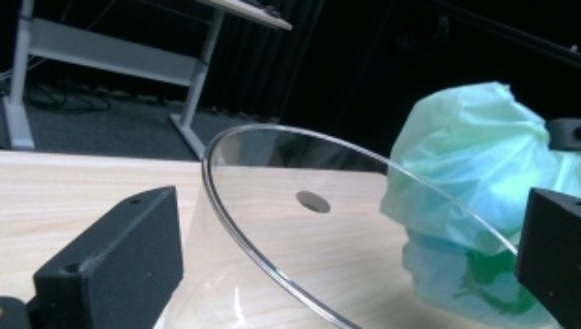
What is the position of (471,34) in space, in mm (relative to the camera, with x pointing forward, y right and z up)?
(1403, 637, 457)

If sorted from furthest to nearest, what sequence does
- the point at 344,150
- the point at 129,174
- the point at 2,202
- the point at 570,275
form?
the point at 129,174 → the point at 2,202 → the point at 344,150 → the point at 570,275

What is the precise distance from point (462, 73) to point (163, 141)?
1415 mm

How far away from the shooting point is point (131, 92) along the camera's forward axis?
7.974 ft

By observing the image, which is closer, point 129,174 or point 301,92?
point 129,174

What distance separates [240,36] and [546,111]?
6.030 ft

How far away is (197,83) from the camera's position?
2128 mm

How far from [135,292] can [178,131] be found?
223.6 cm

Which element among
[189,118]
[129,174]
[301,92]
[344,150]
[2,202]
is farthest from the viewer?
[189,118]

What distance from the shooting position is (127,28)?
2.207 m

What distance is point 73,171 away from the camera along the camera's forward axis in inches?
15.57

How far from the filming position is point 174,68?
2.113 meters

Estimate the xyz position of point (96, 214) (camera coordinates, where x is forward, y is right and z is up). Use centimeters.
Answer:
(35.2, -16.5, -4.2)

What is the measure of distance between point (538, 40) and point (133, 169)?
4.243 feet

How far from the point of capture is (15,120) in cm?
165.3

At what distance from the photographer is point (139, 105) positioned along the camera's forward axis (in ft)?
7.655

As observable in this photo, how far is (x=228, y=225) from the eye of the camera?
12.1 cm

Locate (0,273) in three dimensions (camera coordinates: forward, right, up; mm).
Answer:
(267, -186, -70)

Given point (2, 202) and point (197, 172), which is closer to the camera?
point (2, 202)

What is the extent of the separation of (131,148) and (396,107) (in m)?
1.180

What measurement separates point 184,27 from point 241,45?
380 millimetres

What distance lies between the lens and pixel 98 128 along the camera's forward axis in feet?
6.311

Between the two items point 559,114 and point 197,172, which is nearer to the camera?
point 197,172
